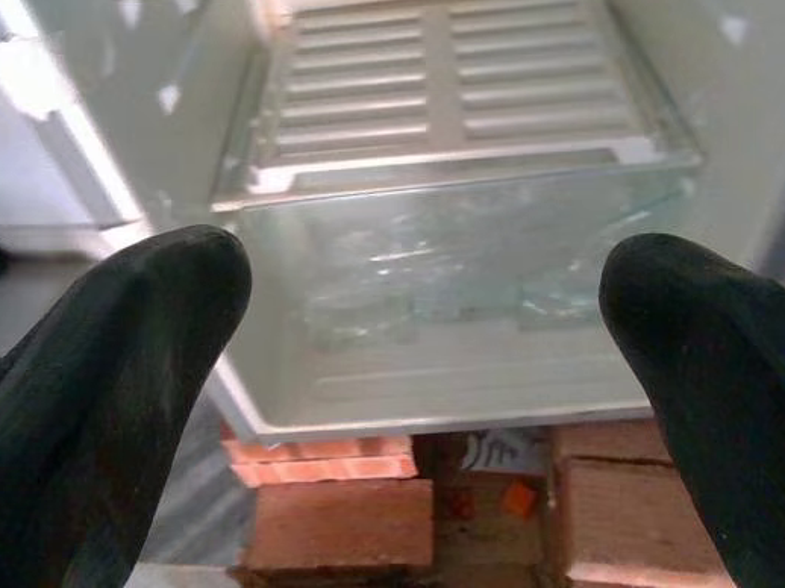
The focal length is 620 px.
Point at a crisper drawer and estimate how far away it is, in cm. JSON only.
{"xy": [429, 261], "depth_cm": 55.0}
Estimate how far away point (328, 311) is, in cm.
60.5
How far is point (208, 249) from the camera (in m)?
0.093
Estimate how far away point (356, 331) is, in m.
0.620
